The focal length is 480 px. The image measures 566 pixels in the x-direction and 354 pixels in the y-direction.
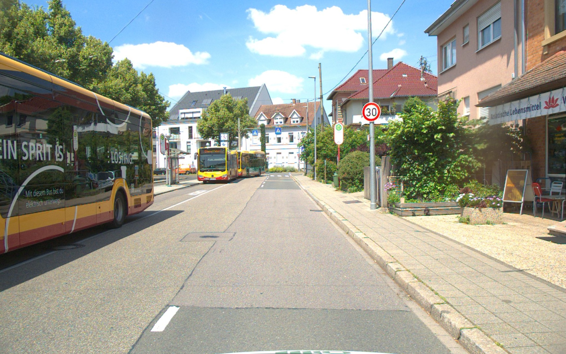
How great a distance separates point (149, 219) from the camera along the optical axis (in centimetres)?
1477

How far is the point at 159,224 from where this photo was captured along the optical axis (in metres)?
13.2

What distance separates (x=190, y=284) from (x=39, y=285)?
6.77 feet

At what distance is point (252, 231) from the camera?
38.4ft

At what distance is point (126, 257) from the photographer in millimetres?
8490

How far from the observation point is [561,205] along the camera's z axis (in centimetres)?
1197

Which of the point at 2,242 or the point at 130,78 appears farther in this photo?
the point at 130,78

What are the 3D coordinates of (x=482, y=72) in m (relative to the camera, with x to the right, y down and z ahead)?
(7.37, -3.66, 17.99)

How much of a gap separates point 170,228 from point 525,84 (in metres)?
9.86

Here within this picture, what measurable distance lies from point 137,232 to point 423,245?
6.84 metres

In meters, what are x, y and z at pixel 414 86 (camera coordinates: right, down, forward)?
(12.74, -8.41, 47.93)

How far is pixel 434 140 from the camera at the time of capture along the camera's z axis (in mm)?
14439

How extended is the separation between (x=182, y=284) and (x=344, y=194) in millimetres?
16791

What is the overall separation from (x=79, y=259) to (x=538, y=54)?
13350 millimetres

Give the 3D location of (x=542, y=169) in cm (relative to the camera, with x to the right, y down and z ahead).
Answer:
(748, -13, 1397)

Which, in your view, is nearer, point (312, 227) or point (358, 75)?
point (312, 227)

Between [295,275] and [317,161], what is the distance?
3418 centimetres

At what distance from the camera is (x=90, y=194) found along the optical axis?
412 inches

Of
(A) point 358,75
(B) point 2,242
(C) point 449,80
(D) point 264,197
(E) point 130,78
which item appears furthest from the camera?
(A) point 358,75

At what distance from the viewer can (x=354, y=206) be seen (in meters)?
16.7

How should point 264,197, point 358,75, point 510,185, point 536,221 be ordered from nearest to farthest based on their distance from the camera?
point 536,221 < point 510,185 < point 264,197 < point 358,75

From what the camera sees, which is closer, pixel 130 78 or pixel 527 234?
pixel 527 234

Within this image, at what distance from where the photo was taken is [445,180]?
14518 millimetres
